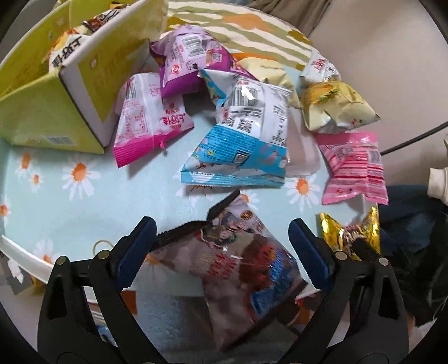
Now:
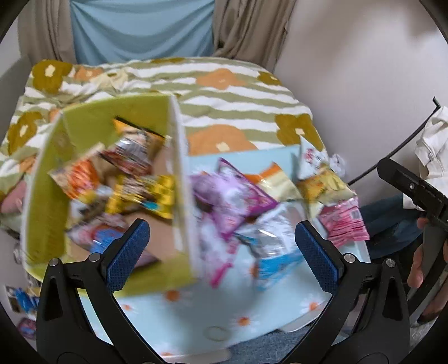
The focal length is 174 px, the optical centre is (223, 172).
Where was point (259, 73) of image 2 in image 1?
[291, 30]
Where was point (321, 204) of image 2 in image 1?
[328, 117]
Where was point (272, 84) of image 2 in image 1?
[303, 41]
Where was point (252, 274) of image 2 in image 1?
hidden
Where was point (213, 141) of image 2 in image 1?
hidden
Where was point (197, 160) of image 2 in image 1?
hidden
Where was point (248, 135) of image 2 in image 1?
hidden
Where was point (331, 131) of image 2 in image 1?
hidden
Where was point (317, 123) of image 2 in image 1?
hidden
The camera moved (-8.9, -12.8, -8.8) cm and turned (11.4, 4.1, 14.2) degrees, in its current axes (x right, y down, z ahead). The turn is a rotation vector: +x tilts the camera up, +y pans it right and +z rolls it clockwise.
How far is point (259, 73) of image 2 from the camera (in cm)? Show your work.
Match in image 1: (291, 30)
Lens distortion: too large to triangulate
Depth by eye ≈ 103.6 cm
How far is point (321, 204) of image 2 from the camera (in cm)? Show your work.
Match in image 1: (328, 117)
Lens distortion: too large to triangulate
Depth by eye ≈ 30.0 cm
